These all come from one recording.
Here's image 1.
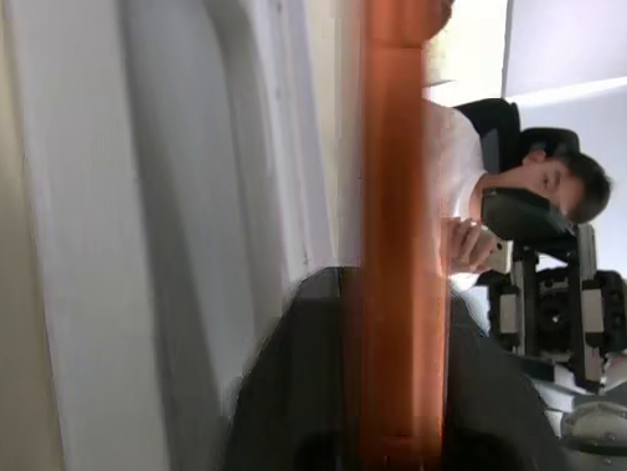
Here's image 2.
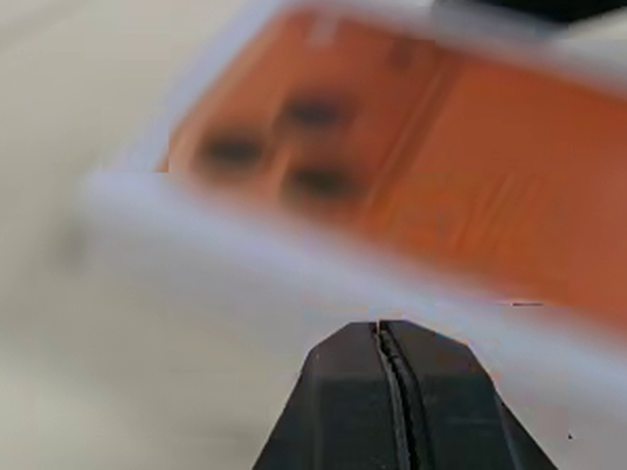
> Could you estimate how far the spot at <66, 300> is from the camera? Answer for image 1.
The depth is 89 millimetres.
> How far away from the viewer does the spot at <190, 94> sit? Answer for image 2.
Roughly 183 millimetres from the viewpoint.
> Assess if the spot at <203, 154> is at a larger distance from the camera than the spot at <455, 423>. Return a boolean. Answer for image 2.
True
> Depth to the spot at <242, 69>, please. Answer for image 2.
It's roughly 191 millimetres from the lens.
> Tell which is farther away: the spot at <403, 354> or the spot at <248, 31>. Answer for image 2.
The spot at <248, 31>, it's more distant.
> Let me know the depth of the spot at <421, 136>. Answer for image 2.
180 millimetres from the camera.
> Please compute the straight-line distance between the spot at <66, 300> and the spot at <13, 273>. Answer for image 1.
About 10 millimetres apart.
